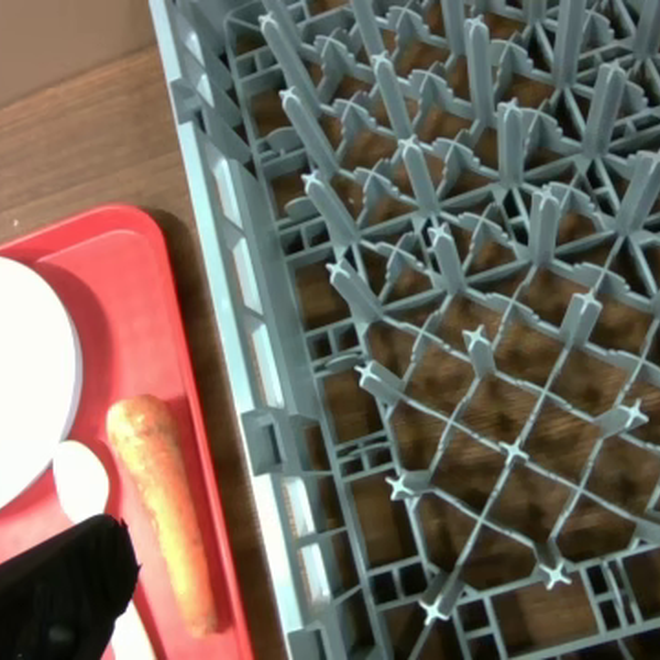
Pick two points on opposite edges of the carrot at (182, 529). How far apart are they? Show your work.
Physical size ~ 13.2 cm
Edge pixels: (128, 399), (216, 609)
Size in the image = sqrt((216 - 128)**2 + (609 - 399)**2) = 228 px
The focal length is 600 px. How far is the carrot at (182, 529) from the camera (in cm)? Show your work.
Depth = focal length * physical size / size in the image = 600 * 13.2 / 228 = 34.7 cm
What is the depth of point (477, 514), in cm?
31.4
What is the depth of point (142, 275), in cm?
40.9
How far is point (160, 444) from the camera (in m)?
0.35
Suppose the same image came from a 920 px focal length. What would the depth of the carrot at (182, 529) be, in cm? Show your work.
Depth = focal length * physical size / size in the image = 920 * 13.2 / 228 = 53.3 cm
